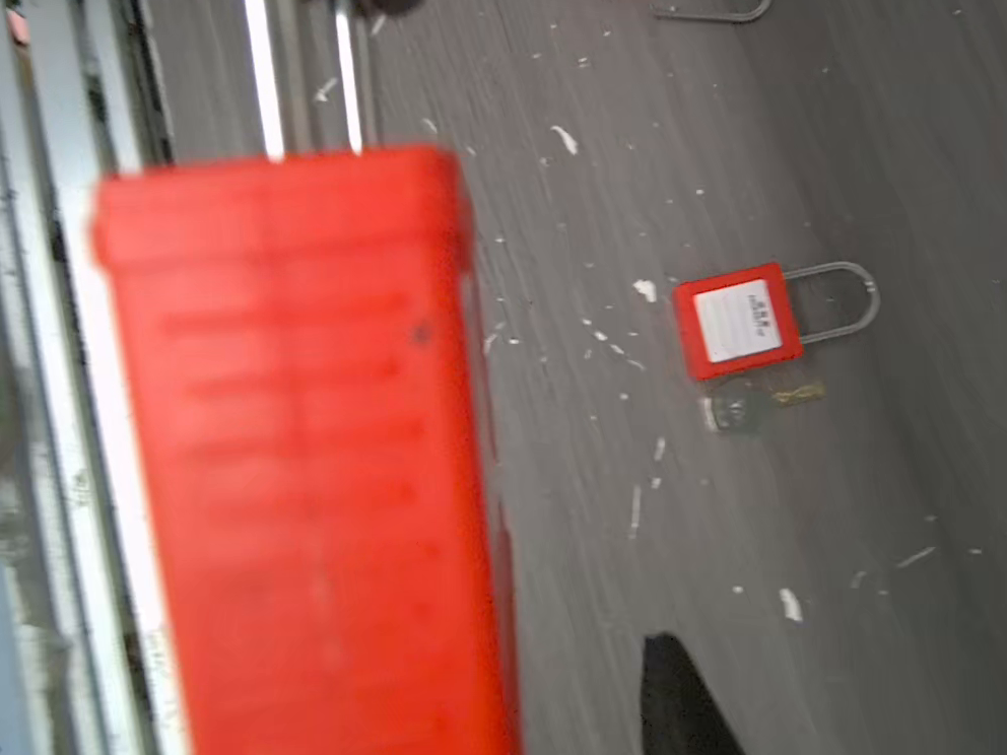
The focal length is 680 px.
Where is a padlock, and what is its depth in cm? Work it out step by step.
Pixel: (737, 319)
Edges: (767, 264), (789, 359)
Size in pixels = sqrt((789 - 767)**2 + (359 - 264)**2) = 98 px
Actual size ~ 3.8 cm
Depth = focal length * actual size / size in pixels = 680 * 3.8 / 98 = 26.4 cm
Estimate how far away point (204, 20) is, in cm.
33.1
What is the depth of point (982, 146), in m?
0.318
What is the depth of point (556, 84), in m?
0.324
